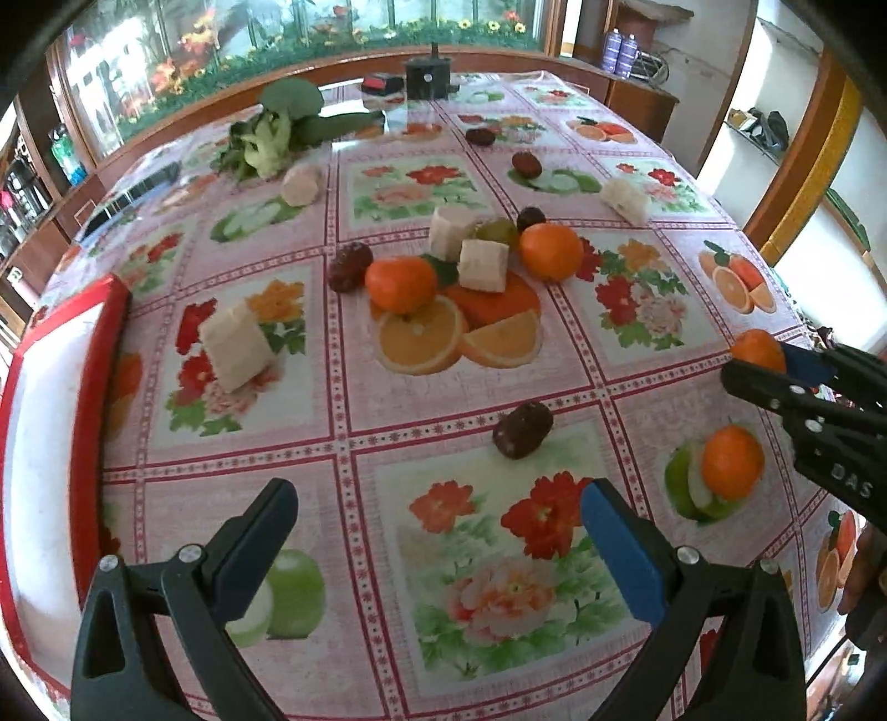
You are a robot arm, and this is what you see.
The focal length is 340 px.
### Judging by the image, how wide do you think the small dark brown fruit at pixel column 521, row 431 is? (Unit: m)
0.018m

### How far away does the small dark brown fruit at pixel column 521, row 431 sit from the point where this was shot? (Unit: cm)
12.9cm

